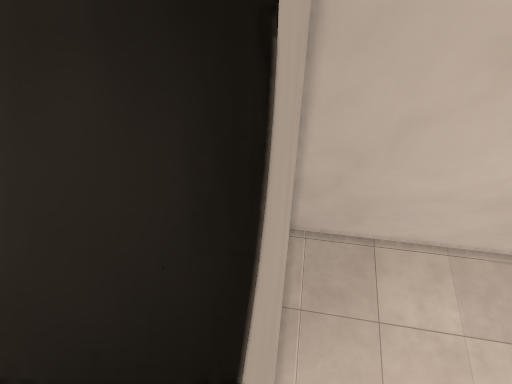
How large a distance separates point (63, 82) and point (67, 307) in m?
0.08

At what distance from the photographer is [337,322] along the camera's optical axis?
4.387 feet

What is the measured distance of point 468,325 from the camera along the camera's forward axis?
4.216ft

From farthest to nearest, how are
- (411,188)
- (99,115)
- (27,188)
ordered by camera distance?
(411,188)
(99,115)
(27,188)

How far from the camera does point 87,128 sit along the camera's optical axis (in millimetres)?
101

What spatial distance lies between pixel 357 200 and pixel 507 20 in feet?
2.53

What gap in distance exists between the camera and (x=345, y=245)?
1528 millimetres

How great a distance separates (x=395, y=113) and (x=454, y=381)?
1298mm

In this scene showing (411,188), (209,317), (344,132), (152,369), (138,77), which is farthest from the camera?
(411,188)

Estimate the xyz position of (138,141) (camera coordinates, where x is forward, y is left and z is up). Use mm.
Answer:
(134, 61, 26)

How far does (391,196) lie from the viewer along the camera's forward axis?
3.592 ft

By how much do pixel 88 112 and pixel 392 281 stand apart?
1.63 metres

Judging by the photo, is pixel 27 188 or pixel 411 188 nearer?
pixel 27 188

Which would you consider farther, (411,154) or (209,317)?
(411,154)

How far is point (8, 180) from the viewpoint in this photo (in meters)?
0.07

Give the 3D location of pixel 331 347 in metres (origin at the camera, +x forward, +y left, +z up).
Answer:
(1.286, -0.377, -0.777)

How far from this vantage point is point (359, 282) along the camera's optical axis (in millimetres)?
1423

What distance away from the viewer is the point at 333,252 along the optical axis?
1514mm

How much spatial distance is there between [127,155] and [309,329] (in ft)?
4.76

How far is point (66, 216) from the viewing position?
0.10 m

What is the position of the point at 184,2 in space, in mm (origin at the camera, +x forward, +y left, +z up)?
(168, 47, 124)

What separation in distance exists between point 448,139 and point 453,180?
0.812 ft

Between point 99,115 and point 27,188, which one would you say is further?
point 99,115
